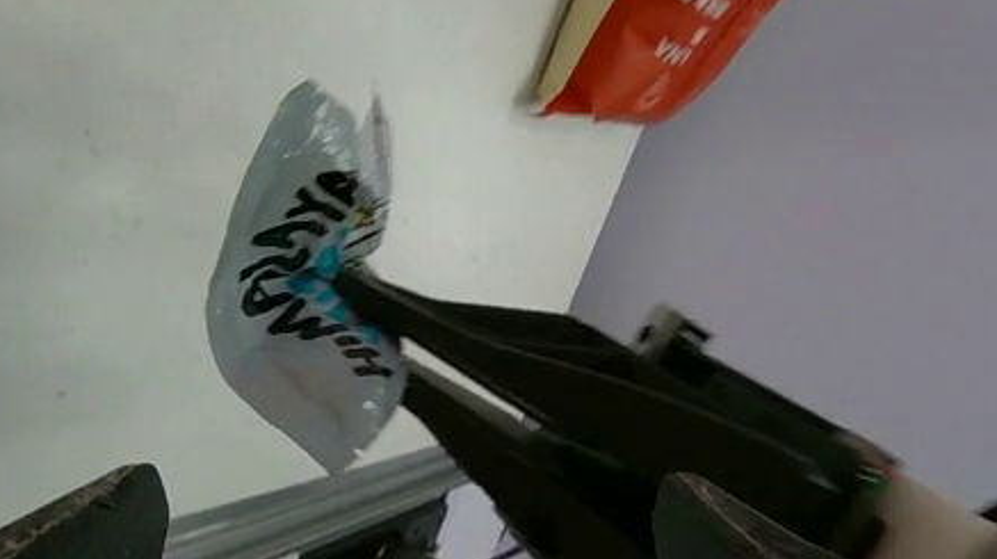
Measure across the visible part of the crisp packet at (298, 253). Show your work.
Real size ~ 7.3 cm
Opposite edges: (287, 95), (314, 457)
Size in pixels = sqrt((314 - 287)**2 + (457 - 95)**2) = 363 px
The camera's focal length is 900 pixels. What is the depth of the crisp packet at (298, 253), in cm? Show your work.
Distance from the camera = focal length * real size / size in pixels = 900 * 7.3 / 363 = 18.1 cm
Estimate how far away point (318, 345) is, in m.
0.199
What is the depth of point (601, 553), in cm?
19.2
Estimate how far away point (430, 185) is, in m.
0.477
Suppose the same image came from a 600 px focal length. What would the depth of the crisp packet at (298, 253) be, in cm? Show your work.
Distance from the camera = focal length * real size / size in pixels = 600 * 7.3 / 363 = 12.1 cm
